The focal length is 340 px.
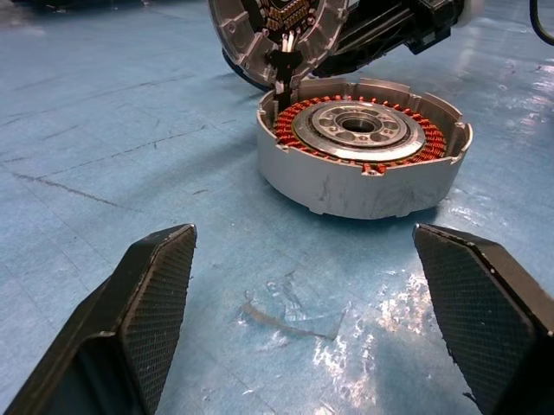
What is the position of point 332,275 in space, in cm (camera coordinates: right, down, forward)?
(2.0, 2.4, 12.4)

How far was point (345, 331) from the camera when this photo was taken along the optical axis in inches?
4.21

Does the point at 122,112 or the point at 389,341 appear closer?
the point at 389,341

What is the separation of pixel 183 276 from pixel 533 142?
220 mm

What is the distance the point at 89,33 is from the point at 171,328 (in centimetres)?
38.8

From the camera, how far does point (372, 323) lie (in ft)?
0.359

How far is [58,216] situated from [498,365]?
15.7cm

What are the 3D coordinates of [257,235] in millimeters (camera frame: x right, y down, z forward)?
(-8, 10, 137)

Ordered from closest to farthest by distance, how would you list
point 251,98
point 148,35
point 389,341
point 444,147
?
point 389,341, point 444,147, point 251,98, point 148,35

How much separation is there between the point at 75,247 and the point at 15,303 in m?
0.026

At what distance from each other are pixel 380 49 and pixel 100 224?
0.674ft

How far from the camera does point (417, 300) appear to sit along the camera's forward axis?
11.6 cm

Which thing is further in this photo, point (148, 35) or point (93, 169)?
point (148, 35)

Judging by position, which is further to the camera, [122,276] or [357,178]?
[357,178]

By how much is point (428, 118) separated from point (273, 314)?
5.04 inches

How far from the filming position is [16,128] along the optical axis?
0.643 feet

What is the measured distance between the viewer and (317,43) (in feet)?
0.591

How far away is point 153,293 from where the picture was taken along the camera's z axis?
0.071 m

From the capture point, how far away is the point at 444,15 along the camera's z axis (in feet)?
0.711

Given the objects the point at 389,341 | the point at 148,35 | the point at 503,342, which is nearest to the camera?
the point at 503,342

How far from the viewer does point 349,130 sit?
6.48 inches

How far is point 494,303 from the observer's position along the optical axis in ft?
0.221

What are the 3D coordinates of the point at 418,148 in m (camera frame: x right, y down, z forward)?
(0.060, -0.026, 0.143)
